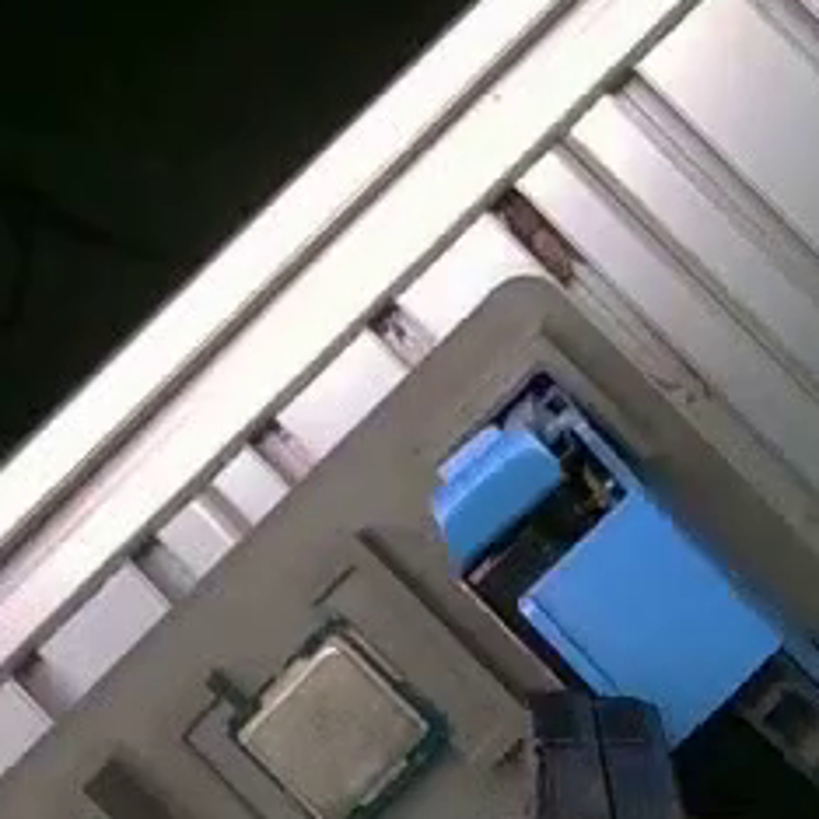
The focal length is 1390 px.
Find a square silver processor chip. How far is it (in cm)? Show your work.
Pixel: (337, 733)
Opposite edges: (280, 675), (391, 786)
Size in the image = √((391 − 280)² + (786 − 675)²) = 157 px
True size ≈ 3.5 cm
Depth = focal length × true size ÷ size in the image = 1390 × 3.5 ÷ 157 = 31.0 cm
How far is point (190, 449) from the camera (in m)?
0.328
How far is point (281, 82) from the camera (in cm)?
116.7
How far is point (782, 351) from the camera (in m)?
0.328
